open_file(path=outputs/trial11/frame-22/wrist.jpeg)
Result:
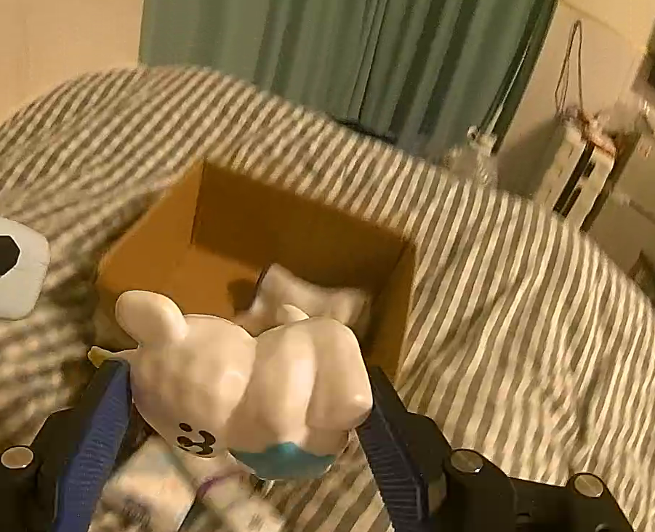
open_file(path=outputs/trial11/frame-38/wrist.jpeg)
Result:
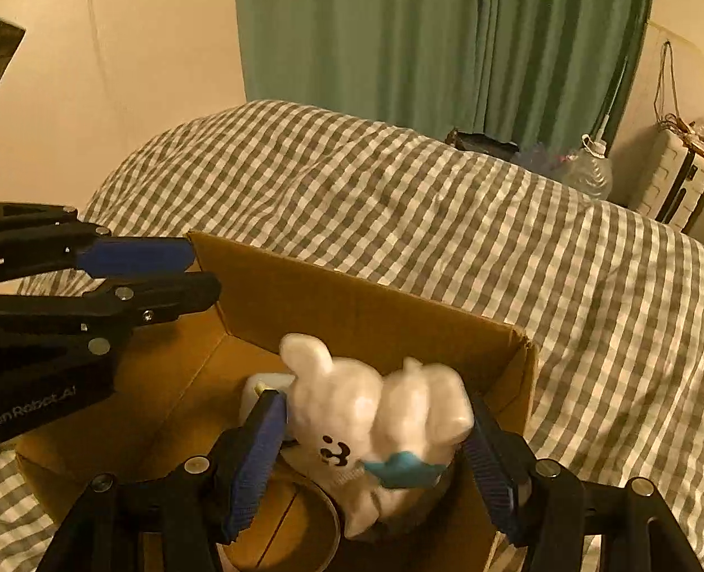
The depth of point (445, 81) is 60.0 inches.
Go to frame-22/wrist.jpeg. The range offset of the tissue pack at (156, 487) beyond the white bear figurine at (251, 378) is 5.4 inches.
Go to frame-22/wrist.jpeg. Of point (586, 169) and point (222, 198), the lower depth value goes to point (222, 198).
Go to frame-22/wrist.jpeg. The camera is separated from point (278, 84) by 66.6 inches.
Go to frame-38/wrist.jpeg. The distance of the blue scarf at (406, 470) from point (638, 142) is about 82.2 inches.
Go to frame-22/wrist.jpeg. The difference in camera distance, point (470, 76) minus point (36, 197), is 67.7 inches.
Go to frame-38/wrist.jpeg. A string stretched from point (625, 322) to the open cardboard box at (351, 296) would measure 8.2 inches.
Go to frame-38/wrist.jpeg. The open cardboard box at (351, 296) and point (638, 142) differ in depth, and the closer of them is the open cardboard box at (351, 296).
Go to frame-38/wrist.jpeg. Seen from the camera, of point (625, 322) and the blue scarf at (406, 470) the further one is point (625, 322).
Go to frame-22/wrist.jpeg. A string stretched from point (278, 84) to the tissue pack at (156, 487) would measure 66.6 inches.
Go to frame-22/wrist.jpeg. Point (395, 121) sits 93.9 inches from the camera.
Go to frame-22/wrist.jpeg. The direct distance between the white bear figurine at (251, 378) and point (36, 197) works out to 15.4 inches.
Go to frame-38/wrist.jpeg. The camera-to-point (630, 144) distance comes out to 51.9 inches.
